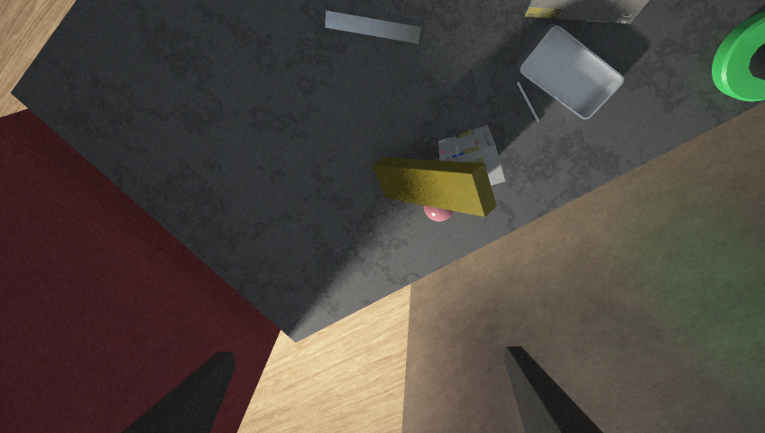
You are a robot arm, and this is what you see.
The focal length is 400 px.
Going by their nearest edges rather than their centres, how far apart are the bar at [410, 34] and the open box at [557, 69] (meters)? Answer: 0.117 m
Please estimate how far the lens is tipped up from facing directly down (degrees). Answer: 31 deg
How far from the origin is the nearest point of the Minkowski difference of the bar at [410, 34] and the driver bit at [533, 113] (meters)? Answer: 0.123 m
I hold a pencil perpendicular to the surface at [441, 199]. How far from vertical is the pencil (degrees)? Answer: 43 deg
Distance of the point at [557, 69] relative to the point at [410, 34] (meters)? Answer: 0.175 m
